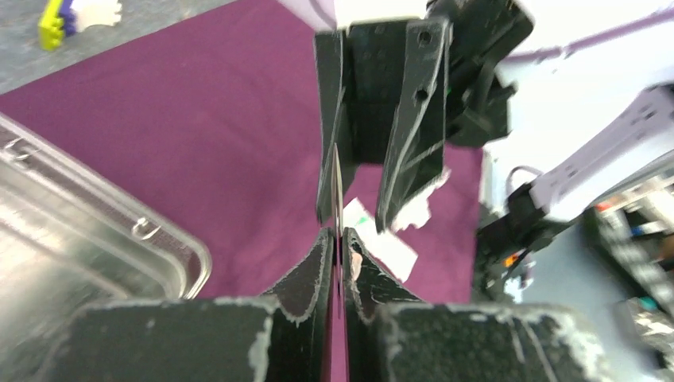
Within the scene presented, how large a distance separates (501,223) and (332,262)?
0.538 meters

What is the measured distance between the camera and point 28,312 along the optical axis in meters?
0.259

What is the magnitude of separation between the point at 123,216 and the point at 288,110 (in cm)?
31.5

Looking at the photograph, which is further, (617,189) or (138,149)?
(617,189)

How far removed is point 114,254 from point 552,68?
1.408 ft

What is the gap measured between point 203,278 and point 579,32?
0.741 m

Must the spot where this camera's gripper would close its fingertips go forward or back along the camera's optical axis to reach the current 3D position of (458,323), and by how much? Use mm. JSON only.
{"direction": "back", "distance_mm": 117}

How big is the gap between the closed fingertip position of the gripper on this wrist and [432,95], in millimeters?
115

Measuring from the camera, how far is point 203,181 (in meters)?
0.398

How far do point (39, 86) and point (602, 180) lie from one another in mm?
660

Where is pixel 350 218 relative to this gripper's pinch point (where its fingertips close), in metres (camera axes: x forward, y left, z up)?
(0.332, -0.014, -0.018)

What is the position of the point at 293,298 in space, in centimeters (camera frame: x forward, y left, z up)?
(7.6, 1.1, -2.4)

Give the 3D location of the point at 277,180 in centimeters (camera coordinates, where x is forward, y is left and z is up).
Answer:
(45.5, 8.6, 1.6)

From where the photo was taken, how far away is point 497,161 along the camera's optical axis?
82.5cm

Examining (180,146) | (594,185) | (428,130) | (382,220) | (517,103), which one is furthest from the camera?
(594,185)

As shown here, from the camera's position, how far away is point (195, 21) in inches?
21.28

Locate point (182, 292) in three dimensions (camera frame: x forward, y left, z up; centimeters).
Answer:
(27.8, 13.0, -8.2)

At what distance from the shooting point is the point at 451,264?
540 mm

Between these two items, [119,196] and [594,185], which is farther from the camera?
[594,185]

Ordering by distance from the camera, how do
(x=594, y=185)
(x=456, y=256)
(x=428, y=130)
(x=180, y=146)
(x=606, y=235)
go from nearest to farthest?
(x=428, y=130)
(x=180, y=146)
(x=594, y=185)
(x=456, y=256)
(x=606, y=235)

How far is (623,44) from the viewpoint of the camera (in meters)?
0.290

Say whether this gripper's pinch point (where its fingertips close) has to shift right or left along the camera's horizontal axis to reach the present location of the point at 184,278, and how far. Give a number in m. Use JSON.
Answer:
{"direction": "left", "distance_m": 0.130}

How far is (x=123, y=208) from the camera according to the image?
27.6 centimetres

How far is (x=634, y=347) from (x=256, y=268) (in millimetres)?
789

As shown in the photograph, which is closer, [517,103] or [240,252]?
[517,103]

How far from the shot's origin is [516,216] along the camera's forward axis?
534mm

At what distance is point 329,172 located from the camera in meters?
0.206
